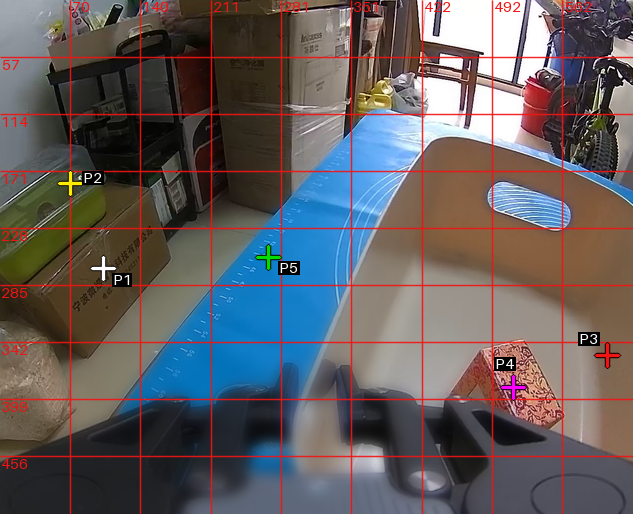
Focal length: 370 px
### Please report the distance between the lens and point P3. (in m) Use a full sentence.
The z-distance from the camera to point P3 is 0.224 m.

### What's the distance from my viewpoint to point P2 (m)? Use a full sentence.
In camera coordinates, point P2 has a depth of 0.676 m.

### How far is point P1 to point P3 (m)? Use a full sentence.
The distance separating point P1 and point P3 is roughly 0.885 m.

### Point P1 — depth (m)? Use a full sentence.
From the viewpoint of this photo, point P1 is 0.745 m away.

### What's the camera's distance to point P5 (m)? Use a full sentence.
Point P5 has a depth from the camera of 0.336 m.

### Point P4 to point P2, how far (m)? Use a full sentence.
The 3D distance between point P4 and point P2 comes to 0.850 m.

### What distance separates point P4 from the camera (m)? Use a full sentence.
Measured from the camera, point P4 is 0.164 m away.

